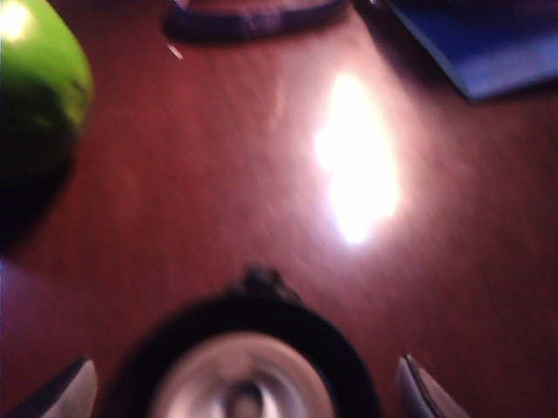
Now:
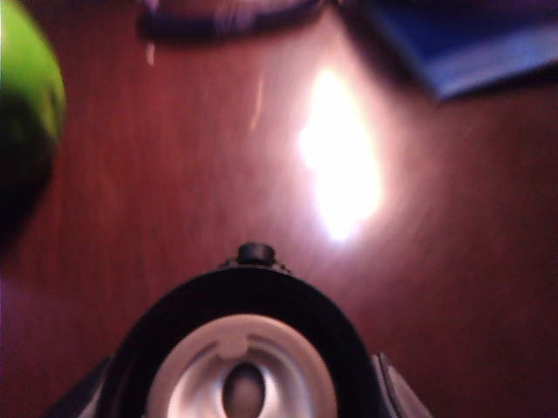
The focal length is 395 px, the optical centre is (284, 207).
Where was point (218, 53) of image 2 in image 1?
[242, 52]
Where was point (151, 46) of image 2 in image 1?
[177, 44]
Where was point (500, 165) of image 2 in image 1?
[532, 170]
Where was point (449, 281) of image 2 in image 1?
[477, 288]
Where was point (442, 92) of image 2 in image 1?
[473, 94]
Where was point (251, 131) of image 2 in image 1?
[273, 129]
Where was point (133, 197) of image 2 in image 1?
[154, 192]
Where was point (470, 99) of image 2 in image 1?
[500, 102]
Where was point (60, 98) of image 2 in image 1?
[85, 91]
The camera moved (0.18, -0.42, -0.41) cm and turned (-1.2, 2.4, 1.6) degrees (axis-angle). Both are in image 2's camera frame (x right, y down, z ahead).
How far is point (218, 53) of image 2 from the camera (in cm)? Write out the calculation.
Match in image 1: (242, 52)
Lens distortion: small
Without the rotation = (242, 52) rotated by (1.2, -2.4, -1.6) degrees = (220, 43)
Shift in y = 43 - 53 = -10 px
Pixels from centre = 43 - 207 = -164 px
Depth = (focal length * move down - pixels from centre * move ahead) / shift = (395 * (-0.42) - (-164) * (-0.41)) / (-10) = (-165.9 - 67.24) / (-10) = -233.14 / (-10) = 23.3 cm
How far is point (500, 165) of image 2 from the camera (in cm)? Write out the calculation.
Match in image 1: (532, 170)
Lens distortion: small
Without the rotation = (532, 170) rotated by (1.2, -2.4, -1.6) degrees = (509, 156)
Shift in x = 509 - 500 = 9 px, too small to triangulate
Estimated depth ≈ 19.7 cm
